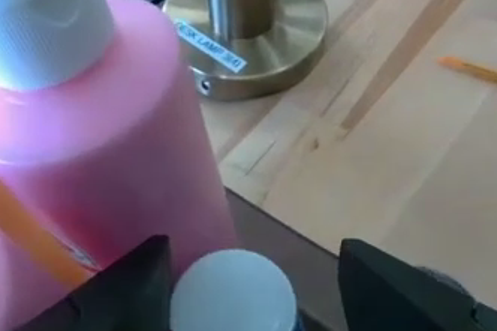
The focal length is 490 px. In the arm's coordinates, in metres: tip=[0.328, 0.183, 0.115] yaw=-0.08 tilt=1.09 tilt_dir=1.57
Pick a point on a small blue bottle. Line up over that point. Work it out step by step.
Small blue bottle: pixel (235, 322)
Where the gripper would land: (257, 268)
Error right in the image ≈ -0.005 m
Error up in the image ≈ -0.014 m
Image right, in the arm's axes = (cos(yaw), sin(yaw)) = (cos(-0.08), sin(-0.08)) = (0.997, -0.080)
Image up, in the arm's axes = (-sin(yaw), cos(yaw)) = (0.080, 0.997)
Move = error right × image right + error up × image up = -0.005 × (0.997, -0.080) + (-0.014) × (0.080, 0.997) = (-0.006, -0.014) m
New position = tip + move = (0.328, 0.183) + (-0.006, -0.014) = (0.322, 0.169) m
Length of the move = √((-0.006)² + (-0.014)²) = 0.015 m
Lined up before moving (within 0.02 m)? 0.015 < 0.02, so yes
